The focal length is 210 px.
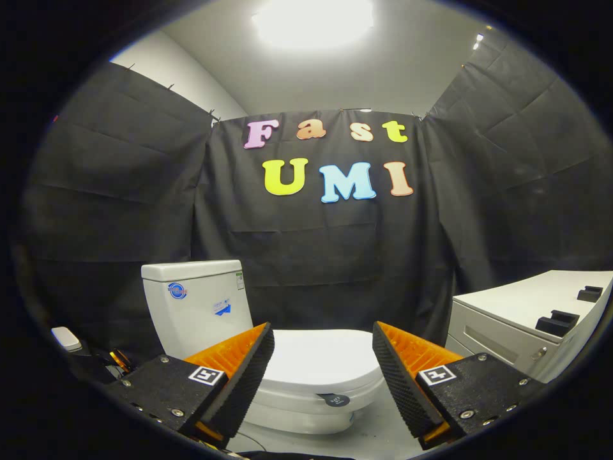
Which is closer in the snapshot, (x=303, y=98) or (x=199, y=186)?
(x=199, y=186)

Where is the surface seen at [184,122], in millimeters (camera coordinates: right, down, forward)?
(-975, -955, 1199)

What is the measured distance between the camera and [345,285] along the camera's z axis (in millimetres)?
1189

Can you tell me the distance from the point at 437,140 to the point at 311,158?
981 millimetres

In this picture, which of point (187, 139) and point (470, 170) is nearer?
point (470, 170)

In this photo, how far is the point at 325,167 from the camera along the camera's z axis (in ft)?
4.67

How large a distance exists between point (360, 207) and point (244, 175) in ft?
2.79

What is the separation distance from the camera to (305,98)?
95.41 inches

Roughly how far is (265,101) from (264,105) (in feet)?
0.28

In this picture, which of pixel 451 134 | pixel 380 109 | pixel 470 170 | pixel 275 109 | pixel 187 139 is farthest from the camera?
pixel 275 109

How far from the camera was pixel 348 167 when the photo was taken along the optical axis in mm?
1412

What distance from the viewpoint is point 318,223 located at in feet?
4.30

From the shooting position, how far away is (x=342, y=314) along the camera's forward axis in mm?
1138

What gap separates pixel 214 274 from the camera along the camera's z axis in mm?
553

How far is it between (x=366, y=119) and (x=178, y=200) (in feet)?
5.43

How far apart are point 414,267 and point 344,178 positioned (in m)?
0.83

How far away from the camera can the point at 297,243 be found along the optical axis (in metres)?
1.28

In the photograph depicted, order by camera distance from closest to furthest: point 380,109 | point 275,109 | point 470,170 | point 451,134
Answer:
point 470,170 < point 451,134 < point 380,109 < point 275,109

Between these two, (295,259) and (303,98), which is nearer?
(295,259)

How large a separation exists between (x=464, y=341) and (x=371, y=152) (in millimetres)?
1498

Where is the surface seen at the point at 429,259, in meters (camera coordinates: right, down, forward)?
(0.769, 0.210, 1.138)

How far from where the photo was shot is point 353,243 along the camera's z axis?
1.26 meters

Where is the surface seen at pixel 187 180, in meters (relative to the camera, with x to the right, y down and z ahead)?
(-0.856, -0.407, 1.280)
